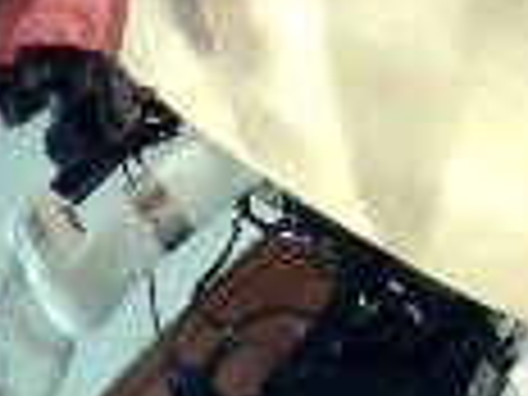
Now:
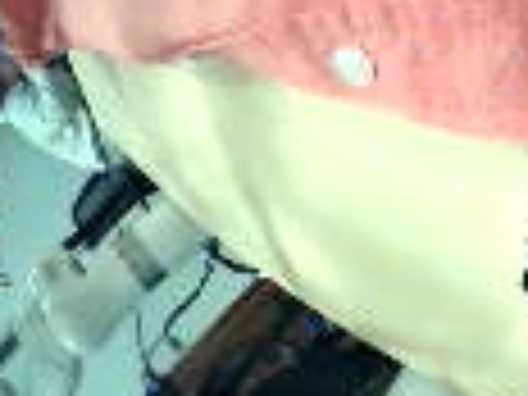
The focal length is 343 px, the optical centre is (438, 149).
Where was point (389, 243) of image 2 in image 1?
out of view
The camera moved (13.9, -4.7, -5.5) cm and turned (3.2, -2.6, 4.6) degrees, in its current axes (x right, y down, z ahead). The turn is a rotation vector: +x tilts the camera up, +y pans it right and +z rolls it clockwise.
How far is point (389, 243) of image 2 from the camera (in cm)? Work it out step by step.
Same point in image 1: out of view, so can't triangulate
Depth: about 15.7 cm
